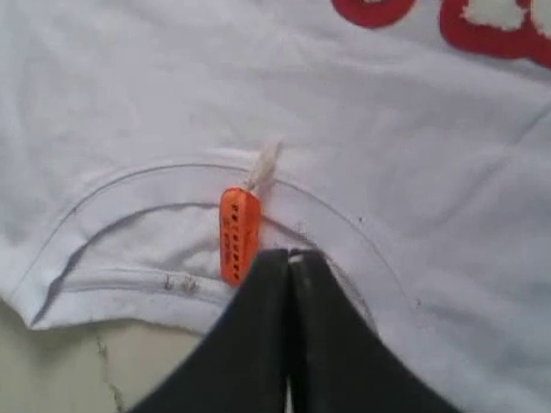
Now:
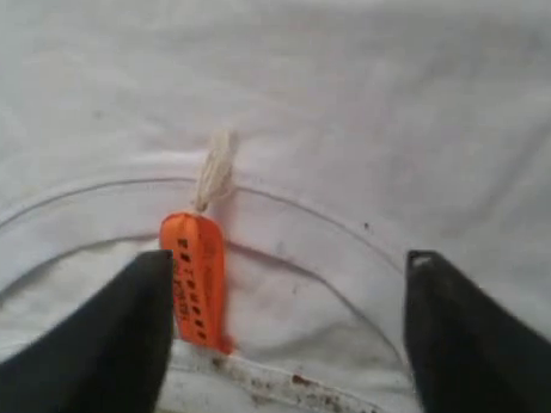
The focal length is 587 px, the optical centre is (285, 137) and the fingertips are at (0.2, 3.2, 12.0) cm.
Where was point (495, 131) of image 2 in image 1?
[456, 168]
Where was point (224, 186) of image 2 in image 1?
[268, 177]
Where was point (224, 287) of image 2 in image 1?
[255, 245]
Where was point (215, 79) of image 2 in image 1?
[275, 105]
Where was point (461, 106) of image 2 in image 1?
[437, 148]
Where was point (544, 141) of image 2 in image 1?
[488, 179]
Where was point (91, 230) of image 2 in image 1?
[173, 195]
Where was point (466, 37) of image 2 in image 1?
[446, 103]
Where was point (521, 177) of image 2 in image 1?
[470, 201]
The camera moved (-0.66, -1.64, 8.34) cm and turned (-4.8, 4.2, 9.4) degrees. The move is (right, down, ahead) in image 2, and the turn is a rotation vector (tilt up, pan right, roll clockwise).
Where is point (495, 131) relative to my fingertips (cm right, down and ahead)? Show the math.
Match in image 1: (456, 168)
Lens distortion: small
Corrected for the turn = (456, 168) rotated by (4.8, -4.2, -9.4) degrees = (409, 94)
Parallax in x = 409 - 495 = -86 px
Pixels from centre = 409 - 285 = 124 px
Depth = (focal length * move right - pixels from centre * move ahead) / parallax = (587 * (-0.66) - 124 * 8.34) / (-86) = (-387.42 - 1034.16) / (-86) = -1421.58 / (-86) = 16.5 cm
Right of the camera = (x - centre x) * depth / focal length = (495 - 285) * 16.5 / 587 = 5.9 cm
Down from the camera = (y - centre y) * depth / focal length = (131 - 137) * 16.5 / 587 = -0.2 cm
From the fingertips = (right, down, depth) - fingertips = (5.9, -0.2, 16.5) - (0.2, 3.2, 12.0) = (5.7, -3.4, 4.5) cm
Between the fingers? no
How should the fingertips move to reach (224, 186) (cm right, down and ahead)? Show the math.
Match in image 1: (268, 177)
Lens distortion: small
Corrected for the turn = (268, 177) rotated by (4.8, -4.2, -9.4) degrees = (228, 134)
Parallax in y = 134 - 186 = -52 px
Pixels from centre = 134 - 137 = -3 px
Depth = (focal length * move down - pixels from centre * move ahead) / parallax = (587 * (-1.64) - (-3) * 8.34) / (-52) = (-962.68 - (-25.02)) / (-52) = -937.66 / (-52) = 18.0 cm
Right of the camera = (x - centre x) * depth / focal length = (224 - 285) * 18.0 / 587 = -1.9 cm
Down from the camera = (y - centre y) * depth / focal length = (186 - 137) * 18.0 / 587 = 1.5 cm
From the fingertips = (right, down, depth) - fingertips = (-1.9, 1.5, 18.0) - (0.2, 3.2, 12.0) = (-2.1, -1.7, 6.0) cm
Between the fingers? no
